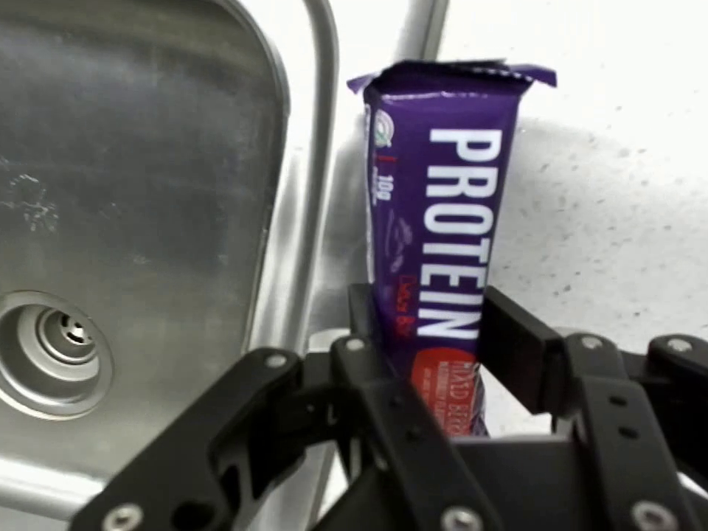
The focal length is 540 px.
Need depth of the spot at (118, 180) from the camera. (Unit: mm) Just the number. 350
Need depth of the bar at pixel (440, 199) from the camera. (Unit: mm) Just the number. 129
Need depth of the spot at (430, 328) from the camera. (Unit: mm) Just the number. 146
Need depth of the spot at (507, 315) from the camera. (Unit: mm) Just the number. 144
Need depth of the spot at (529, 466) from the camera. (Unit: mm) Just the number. 91
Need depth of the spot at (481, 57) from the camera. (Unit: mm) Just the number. 192
